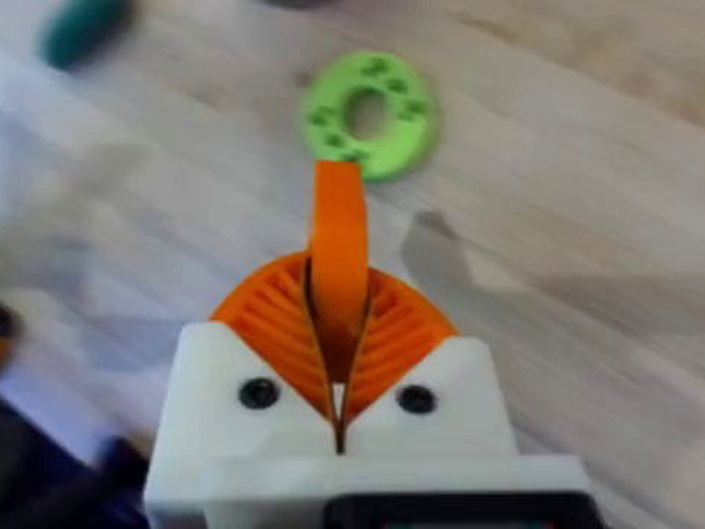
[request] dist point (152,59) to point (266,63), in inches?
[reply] 4.1 inches
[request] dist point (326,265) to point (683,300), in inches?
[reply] 11.4 inches
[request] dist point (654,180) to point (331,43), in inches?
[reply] 9.9 inches
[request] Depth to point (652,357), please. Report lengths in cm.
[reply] 35.4 centimetres
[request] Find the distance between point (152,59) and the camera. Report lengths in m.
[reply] 0.445 metres
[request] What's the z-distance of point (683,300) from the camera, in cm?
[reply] 35.4 centimetres
